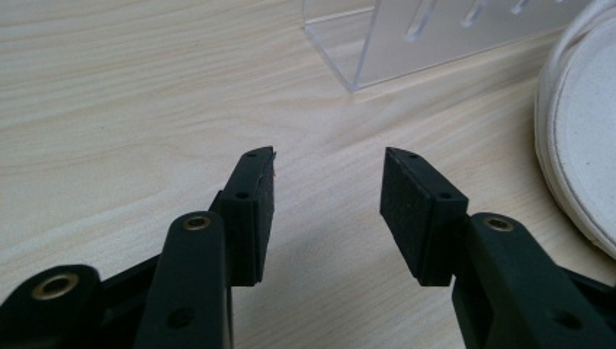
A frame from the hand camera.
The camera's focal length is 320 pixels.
Depth estimate for the surface at [266, 103], please. Report lengths in inches. Number only.
6.5
Using depth, how far is the surface at [472, 319] from the surface at [102, 259] (inches)? Number only.
4.9
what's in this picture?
An open black two-finger gripper over a light wood-grain surface, with part of a clear plastic piece with slots at the top and a round off-white fabric-looking object at the right edge.
How far is the rack at [406, 37] beyond the surface at [327, 298] as seen from the camera (inches)? Number only.
1.5
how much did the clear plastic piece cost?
Can't tell from the photo.
Q: distance between the surface at [327, 298] and the rack at [406, 37] (inches)? Number only.
5.1
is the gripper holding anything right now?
No, there's nothing between its fingers.
